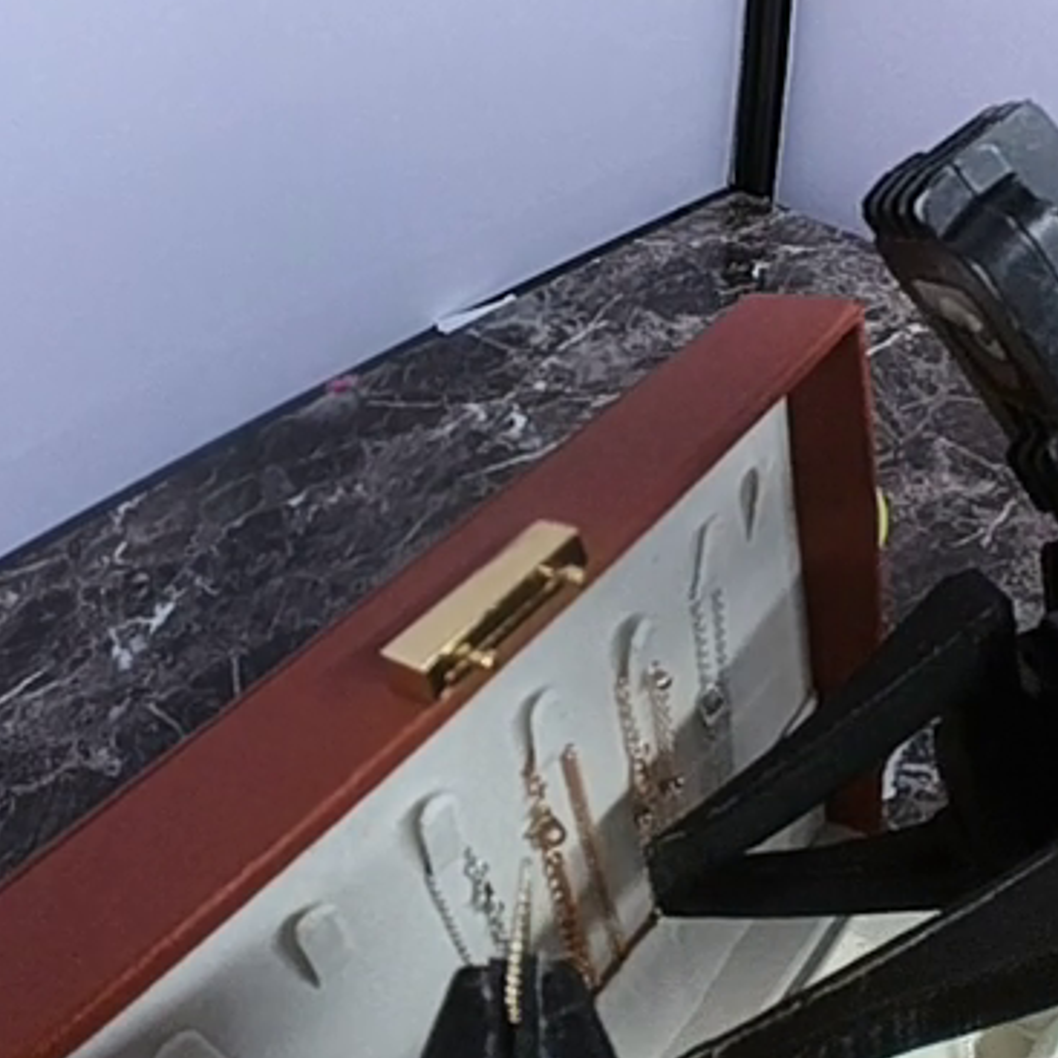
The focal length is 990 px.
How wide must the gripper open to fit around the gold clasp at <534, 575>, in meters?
0.01 meters
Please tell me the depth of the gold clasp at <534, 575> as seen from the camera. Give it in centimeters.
13 centimeters
